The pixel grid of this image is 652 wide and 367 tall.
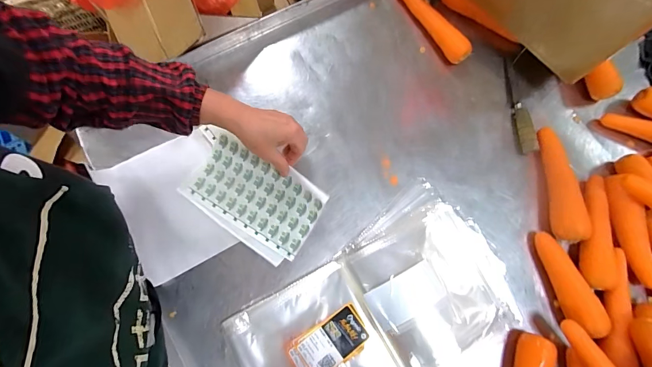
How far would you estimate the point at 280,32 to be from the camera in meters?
0.643

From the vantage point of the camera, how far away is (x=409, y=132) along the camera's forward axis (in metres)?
0.613

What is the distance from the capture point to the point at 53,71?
33.3cm

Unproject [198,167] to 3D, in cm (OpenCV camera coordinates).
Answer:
(-21.2, -2.7, 55.4)

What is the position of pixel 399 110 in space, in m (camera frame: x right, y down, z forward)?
(0.138, -0.135, 0.620)

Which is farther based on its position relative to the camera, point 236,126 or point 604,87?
point 604,87

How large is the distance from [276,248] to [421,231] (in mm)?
233

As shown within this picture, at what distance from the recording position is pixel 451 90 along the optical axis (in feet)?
2.077

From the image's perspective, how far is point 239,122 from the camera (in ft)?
1.451

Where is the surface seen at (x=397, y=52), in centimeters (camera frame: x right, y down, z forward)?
(13.7, -25.2, 63.8)

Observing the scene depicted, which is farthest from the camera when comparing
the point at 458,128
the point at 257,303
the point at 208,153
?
the point at 458,128

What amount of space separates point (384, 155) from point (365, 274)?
21.6cm

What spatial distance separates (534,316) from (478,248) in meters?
0.140

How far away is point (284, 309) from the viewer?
1.639ft

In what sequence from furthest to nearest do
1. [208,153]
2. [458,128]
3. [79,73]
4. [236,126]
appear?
[458,128], [208,153], [236,126], [79,73]

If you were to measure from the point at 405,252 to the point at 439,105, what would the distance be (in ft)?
0.960

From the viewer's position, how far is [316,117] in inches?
23.68

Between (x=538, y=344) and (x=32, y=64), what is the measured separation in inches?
27.91

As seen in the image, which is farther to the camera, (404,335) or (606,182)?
(606,182)

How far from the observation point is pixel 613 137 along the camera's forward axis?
62.3 cm

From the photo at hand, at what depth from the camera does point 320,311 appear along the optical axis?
501mm

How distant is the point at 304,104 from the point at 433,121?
24.1 centimetres

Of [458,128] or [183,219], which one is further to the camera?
[458,128]
